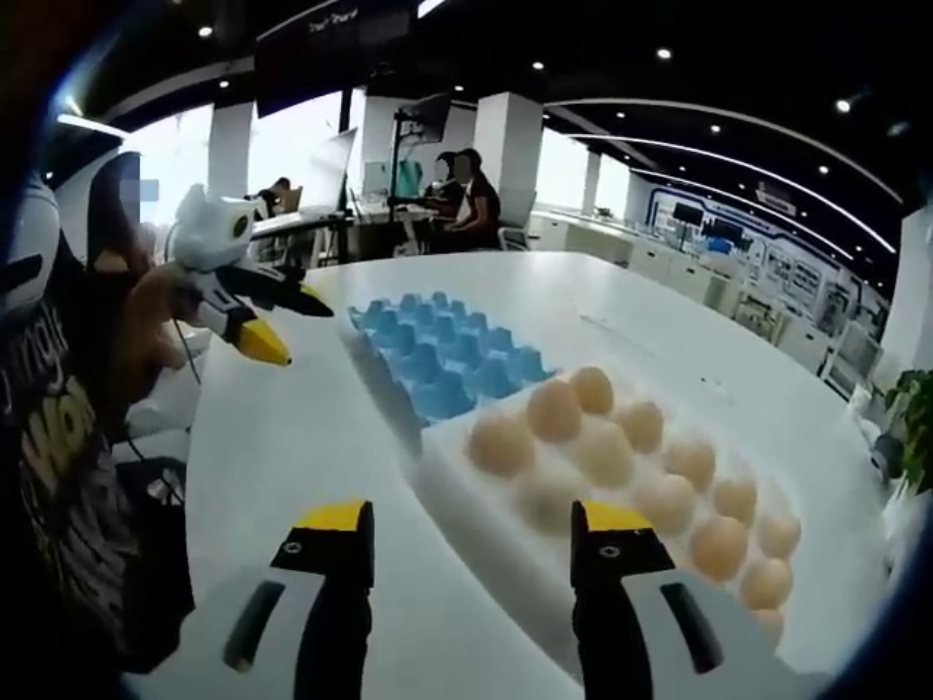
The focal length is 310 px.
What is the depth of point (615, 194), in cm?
580.6
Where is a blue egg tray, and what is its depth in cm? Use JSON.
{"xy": [455, 363], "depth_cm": 26.6}
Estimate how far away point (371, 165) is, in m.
3.572
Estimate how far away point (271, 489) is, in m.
0.166
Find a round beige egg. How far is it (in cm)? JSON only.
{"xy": [556, 414], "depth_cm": 20.2}
